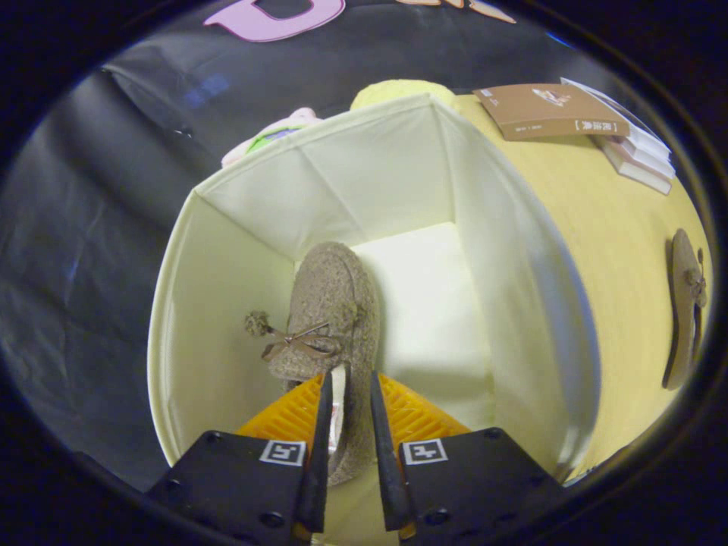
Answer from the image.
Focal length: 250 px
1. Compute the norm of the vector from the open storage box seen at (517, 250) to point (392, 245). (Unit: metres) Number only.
0.161
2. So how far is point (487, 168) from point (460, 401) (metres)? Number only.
0.210
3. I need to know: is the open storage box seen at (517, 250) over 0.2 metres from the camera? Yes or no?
No.
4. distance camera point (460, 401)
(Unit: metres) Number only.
0.184
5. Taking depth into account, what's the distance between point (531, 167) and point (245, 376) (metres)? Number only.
0.424
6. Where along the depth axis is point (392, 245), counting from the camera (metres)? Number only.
0.252
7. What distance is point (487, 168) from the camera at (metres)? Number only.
0.100
